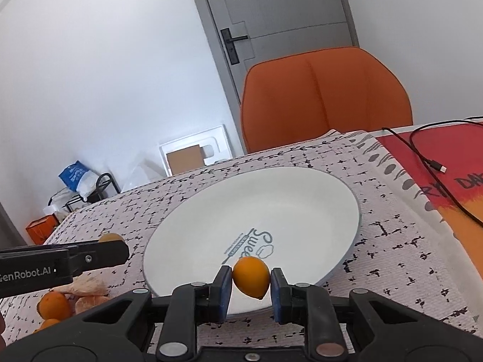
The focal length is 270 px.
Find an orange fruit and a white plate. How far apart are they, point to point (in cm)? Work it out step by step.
Orange fruit: at (251, 276), depth ≈ 12.9 cm
White plate: at (295, 218), depth ≈ 27.3 cm
Gap in the image plane ≈ 5.0 cm
Depth gap = 27.3 - 12.9 = 14.4 cm
Distance = √(gap in the image plane² + depth gap²) = √(5.0² + 14.4²) = 15.2 cm
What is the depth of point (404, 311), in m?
0.07
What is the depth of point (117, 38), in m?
1.30
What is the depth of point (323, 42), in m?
1.34
